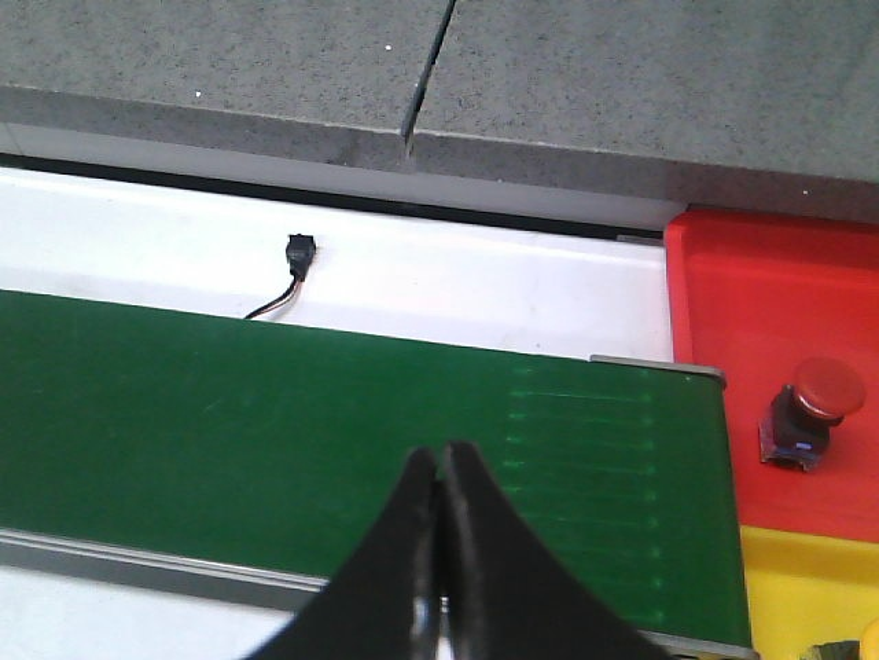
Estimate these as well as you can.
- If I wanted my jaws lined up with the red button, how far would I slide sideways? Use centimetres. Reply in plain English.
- Maybe 21.5 cm to the right.
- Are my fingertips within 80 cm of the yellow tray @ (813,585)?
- Yes
